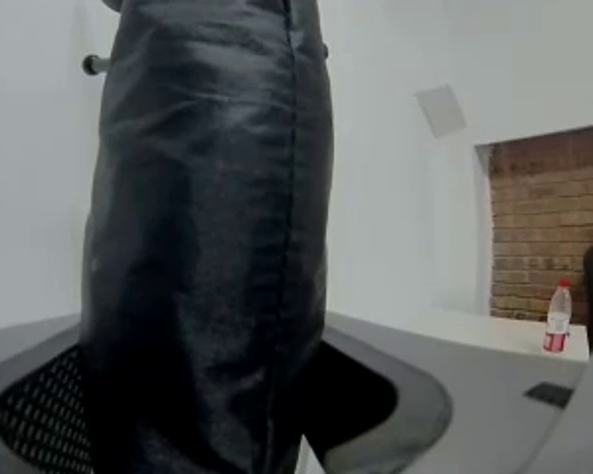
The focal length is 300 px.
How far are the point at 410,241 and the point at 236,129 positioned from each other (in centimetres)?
117.4

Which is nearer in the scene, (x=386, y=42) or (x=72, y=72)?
(x=72, y=72)

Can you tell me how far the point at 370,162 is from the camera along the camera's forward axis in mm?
937

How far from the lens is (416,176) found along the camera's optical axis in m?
1.18

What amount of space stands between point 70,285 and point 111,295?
422mm

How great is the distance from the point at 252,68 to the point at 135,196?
0.04 metres

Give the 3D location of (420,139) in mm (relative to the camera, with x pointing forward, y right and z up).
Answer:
(1225, 528, 378)

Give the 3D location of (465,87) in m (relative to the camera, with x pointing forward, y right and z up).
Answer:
(1.222, 0.790, 0.602)

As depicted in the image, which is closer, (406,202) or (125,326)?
(125,326)

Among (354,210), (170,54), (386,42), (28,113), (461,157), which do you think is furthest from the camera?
(461,157)

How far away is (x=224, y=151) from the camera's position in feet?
0.20

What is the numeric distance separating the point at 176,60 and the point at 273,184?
0.04 metres

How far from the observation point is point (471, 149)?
1.28m

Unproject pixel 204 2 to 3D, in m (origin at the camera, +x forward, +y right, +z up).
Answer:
(0.056, -0.019, 0.057)

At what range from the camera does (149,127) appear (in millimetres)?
57

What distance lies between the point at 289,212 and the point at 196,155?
2.5 centimetres

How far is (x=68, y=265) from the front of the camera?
0.36 meters

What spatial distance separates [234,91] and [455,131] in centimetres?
150.1

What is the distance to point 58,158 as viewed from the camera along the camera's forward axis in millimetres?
330

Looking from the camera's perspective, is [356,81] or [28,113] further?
[356,81]

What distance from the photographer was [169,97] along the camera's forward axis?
2.23 inches

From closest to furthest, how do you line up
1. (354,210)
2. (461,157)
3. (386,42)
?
(354,210), (386,42), (461,157)

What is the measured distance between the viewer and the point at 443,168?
53.26 inches
